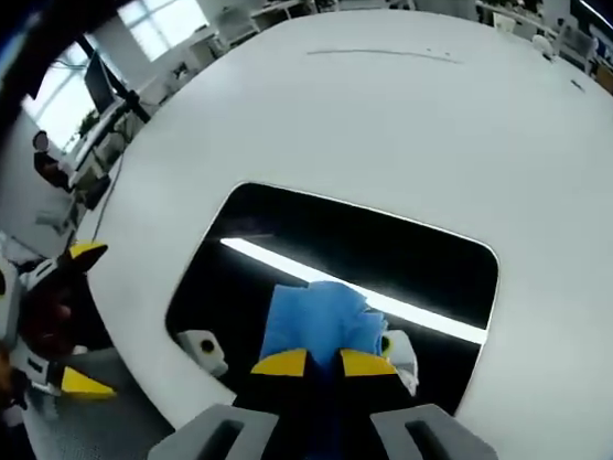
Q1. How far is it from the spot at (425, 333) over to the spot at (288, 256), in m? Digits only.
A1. 0.106

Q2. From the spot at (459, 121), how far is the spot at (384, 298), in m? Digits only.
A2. 0.205

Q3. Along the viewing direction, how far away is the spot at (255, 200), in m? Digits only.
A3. 0.201

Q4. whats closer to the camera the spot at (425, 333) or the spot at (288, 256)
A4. spot at (425, 333)

